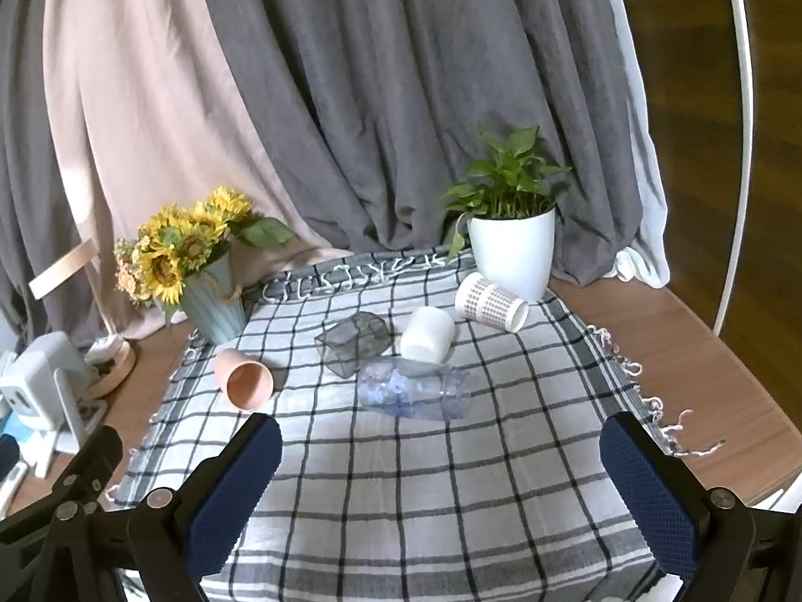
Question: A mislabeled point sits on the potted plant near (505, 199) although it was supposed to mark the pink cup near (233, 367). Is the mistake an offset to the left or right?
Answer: right

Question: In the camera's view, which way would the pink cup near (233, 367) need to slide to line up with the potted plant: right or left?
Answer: right

